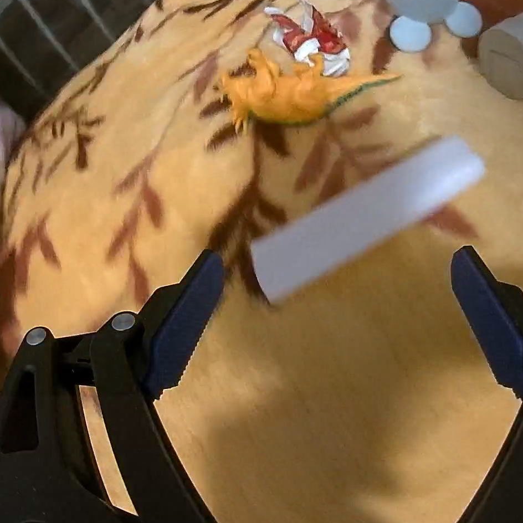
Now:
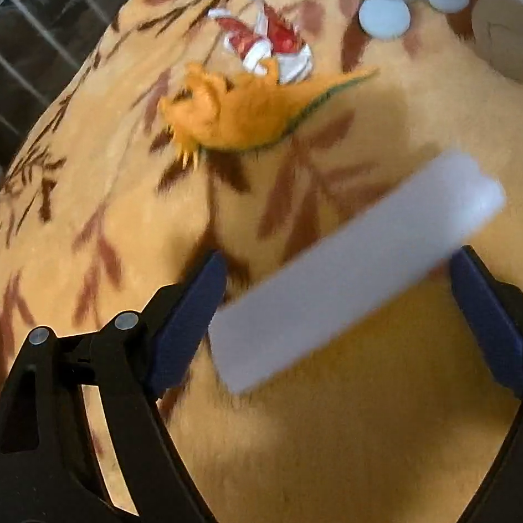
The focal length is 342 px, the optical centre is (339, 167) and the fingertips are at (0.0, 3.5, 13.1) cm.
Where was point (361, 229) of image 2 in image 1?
[375, 187]
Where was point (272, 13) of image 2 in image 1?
[319, 17]
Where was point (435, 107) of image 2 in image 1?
[442, 108]
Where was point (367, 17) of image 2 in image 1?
[396, 32]
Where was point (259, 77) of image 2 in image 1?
[308, 68]
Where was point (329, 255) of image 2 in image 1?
[348, 205]
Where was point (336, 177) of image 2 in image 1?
[360, 151]
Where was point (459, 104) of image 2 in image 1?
[459, 108]
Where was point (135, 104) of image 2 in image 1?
[182, 77]
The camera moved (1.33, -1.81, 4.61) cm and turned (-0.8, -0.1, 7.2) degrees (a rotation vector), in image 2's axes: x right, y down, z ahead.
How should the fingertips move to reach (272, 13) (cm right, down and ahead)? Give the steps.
Match in image 1: (319, 17)
Lens distortion: too large to triangulate
Depth ≈ 20.0 cm
Right of the camera ≈ -4.2 cm
Down from the camera ≈ -9.8 cm
From the fingertips = (right, down, depth) − fingertips = (-4.2, -9.8, 20.0) − (0.0, 3.5, 13.1) = (-4.2, -13.3, 6.9) cm
Between the fingers? no
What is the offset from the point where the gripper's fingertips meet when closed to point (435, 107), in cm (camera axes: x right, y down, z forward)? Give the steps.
Match in image 1: (442, 108)
Lens distortion: too large to triangulate
Depth ≈ 16.0 cm
Right of the camera ≈ 4.7 cm
Down from the camera ≈ -2.9 cm
From the fingertips = (right, down, depth) − fingertips = (4.7, -2.9, 16.0) − (0.0, 3.5, 13.1) = (4.7, -6.4, 2.9) cm
Between the fingers? no
